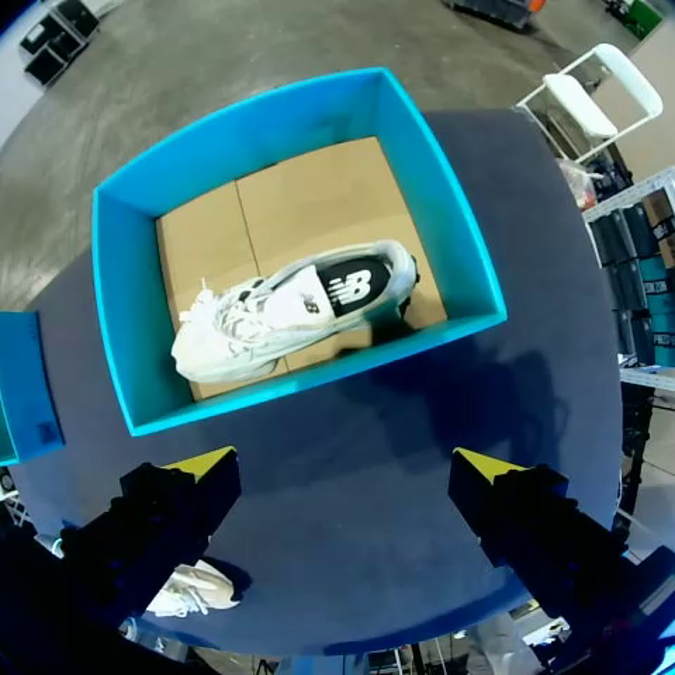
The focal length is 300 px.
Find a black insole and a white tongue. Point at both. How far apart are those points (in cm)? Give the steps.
Black insole: pixel (352, 281), depth ≈ 31.4 cm
White tongue: pixel (300, 303), depth ≈ 26.3 cm
Difference across the image ≈ 5.7 cm
Depth difference = 31.4 − 26.3 = 5.1 cm
Straight-line distance = √(difference across the image² + depth difference²) = √(5.7² + 5.1²) = 7.6 cm
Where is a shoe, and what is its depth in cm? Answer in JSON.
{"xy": [234, 336], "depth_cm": 27.5}
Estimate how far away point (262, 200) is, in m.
0.356
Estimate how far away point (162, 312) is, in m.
0.346
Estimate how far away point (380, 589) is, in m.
0.376
